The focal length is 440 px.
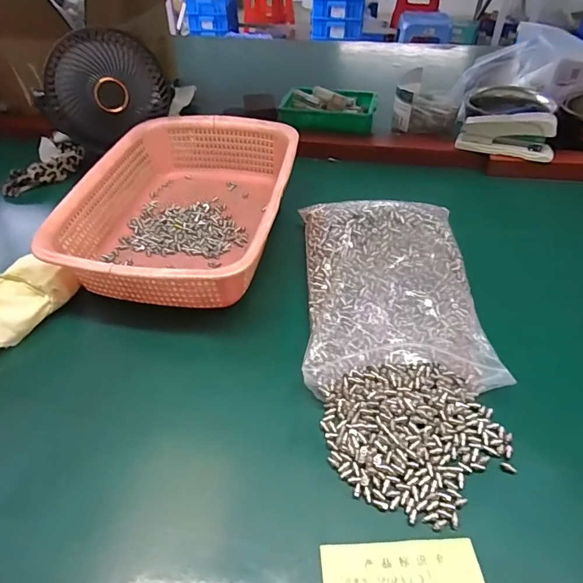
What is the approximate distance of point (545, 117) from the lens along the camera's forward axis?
591mm

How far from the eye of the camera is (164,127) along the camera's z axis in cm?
58.7

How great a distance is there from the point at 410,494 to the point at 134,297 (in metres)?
0.296

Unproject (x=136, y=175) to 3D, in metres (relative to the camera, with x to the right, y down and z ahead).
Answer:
(-0.201, -0.151, 0.572)

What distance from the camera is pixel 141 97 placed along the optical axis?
2.078ft

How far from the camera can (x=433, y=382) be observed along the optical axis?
35.7 cm

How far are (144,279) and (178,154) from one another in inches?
11.59

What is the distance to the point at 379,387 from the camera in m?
0.353

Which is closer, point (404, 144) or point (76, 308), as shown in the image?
point (76, 308)

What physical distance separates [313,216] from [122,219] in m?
0.237

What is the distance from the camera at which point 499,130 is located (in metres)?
0.608

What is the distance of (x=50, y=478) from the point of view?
377 millimetres

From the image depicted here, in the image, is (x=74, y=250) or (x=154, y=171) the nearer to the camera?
(x=74, y=250)

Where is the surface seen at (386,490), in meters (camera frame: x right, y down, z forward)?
(0.066, 0.137, 0.305)

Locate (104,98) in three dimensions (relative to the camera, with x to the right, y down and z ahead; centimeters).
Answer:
(-23.6, -24.4, 55.7)

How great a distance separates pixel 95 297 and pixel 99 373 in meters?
0.085

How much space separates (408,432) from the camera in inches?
12.96

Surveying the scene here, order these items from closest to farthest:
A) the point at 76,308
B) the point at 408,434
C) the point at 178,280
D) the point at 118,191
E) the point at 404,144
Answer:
the point at 408,434 → the point at 178,280 → the point at 76,308 → the point at 118,191 → the point at 404,144

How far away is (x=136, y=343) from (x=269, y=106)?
1.547 ft

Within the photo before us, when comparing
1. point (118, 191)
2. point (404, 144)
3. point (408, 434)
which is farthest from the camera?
point (404, 144)

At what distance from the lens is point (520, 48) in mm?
707

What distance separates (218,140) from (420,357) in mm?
399

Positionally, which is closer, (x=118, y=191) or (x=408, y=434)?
(x=408, y=434)
